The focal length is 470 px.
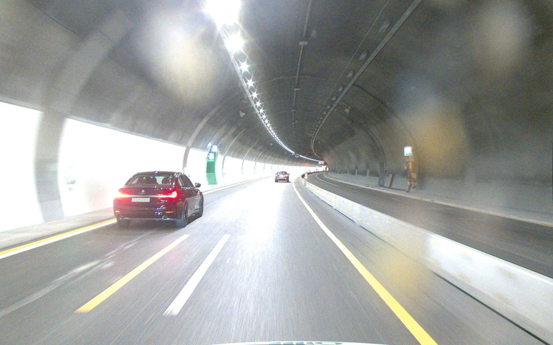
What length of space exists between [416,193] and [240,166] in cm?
4332

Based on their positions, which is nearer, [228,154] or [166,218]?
[166,218]

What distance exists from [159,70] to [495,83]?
13.7 metres

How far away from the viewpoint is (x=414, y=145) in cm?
3345

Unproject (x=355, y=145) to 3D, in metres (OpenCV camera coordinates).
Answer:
(9.31, -2.87, 57.91)

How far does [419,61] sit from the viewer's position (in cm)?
2258

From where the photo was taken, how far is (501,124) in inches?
791

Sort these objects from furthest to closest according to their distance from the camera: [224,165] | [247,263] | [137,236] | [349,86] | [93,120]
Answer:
[224,165] > [349,86] > [93,120] > [137,236] > [247,263]

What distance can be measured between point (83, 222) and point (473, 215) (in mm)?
13169

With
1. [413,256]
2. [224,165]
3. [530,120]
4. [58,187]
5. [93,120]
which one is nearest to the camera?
[413,256]

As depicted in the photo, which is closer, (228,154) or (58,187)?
(58,187)

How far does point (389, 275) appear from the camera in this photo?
6.91 meters

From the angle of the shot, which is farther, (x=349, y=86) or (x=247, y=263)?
(x=349, y=86)

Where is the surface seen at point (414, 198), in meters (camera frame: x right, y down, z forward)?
(7.82, 1.61, 27.33)

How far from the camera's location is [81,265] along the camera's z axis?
7.35 meters

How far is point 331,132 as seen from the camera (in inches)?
2579

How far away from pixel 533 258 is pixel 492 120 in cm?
1380

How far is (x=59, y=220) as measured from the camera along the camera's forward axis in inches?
519

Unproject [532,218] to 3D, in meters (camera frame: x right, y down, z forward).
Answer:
(8.30, 1.55, 15.33)

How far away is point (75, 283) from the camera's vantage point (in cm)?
624

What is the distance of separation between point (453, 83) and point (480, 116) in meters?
1.94

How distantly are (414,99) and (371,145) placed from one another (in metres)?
20.7

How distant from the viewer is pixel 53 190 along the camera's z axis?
46.3ft
